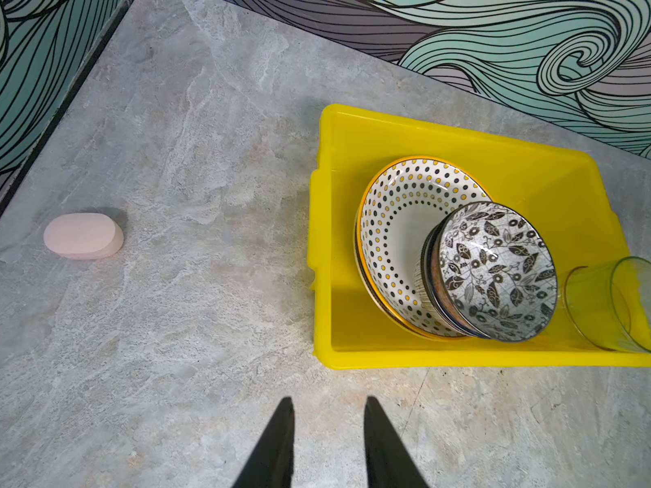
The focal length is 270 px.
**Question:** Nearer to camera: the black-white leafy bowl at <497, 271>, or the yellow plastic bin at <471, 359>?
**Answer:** The yellow plastic bin is closer.

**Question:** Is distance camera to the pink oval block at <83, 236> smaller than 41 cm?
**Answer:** Yes.

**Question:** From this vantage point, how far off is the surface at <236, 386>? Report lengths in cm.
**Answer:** Estimated at 27.7 cm.

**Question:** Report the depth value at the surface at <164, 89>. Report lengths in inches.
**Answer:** The surface at <164, 89> sits about 14.5 in away.

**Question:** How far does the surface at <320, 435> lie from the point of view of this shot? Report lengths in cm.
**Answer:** Estimated at 27.9 cm.

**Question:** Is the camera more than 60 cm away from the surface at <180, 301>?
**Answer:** No.

